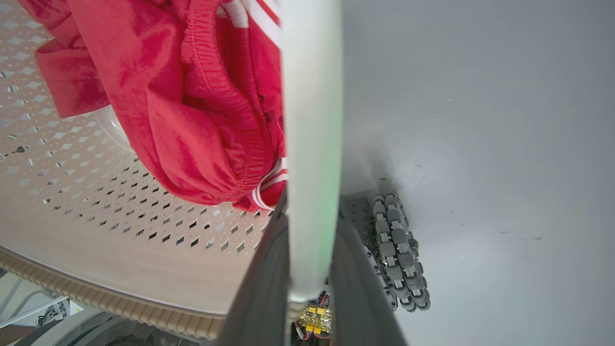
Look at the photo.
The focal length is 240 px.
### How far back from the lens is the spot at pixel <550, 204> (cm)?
41.6 centimeters

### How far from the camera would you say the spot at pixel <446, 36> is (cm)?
35.2 centimeters

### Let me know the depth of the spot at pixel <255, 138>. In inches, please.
7.1 inches

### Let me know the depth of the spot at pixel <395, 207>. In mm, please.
427 millimeters

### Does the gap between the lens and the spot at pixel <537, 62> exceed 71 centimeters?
no

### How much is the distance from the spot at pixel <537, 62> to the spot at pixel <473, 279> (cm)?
45.3 centimeters

